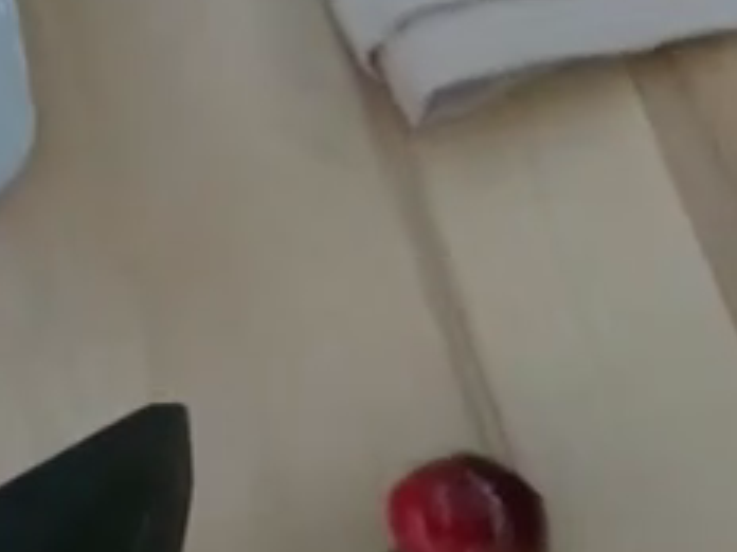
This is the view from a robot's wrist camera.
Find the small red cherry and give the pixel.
(x=468, y=531)
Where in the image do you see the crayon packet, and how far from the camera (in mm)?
This photo doesn't show any crayon packet.
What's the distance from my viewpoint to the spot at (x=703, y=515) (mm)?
159 mm
